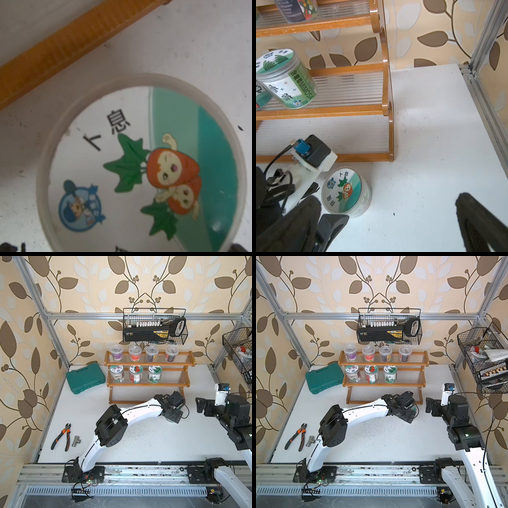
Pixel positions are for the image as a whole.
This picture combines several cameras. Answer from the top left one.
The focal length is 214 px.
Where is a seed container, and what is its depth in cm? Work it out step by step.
Location: (140, 187)
Edge pixels: (37, 209), (245, 167)
Span in the image = sqrt((245 - 37)^2 + (209 - 167)^2) = 212 px
Real span ≈ 8.2 cm
Distance = focal length * real span / span in the image = 214 * 8.2 / 212 = 8.3 cm
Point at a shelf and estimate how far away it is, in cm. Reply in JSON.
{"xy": [1, 88], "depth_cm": 13.6}
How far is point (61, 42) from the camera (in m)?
0.14
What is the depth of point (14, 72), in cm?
13.8
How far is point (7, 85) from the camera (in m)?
0.14
